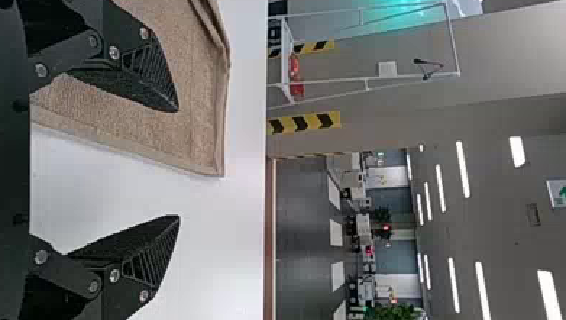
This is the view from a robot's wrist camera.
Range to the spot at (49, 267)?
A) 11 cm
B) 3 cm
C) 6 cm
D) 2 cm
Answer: A
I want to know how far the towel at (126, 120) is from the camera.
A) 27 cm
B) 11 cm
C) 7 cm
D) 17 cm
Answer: A
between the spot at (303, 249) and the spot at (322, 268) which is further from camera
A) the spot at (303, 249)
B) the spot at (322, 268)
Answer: B
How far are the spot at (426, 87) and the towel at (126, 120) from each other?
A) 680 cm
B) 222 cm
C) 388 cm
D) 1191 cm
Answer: B
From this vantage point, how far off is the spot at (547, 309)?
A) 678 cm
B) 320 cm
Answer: B
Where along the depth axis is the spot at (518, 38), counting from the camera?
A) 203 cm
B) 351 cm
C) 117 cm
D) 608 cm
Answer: A
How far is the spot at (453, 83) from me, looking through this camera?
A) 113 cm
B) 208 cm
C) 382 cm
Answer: B
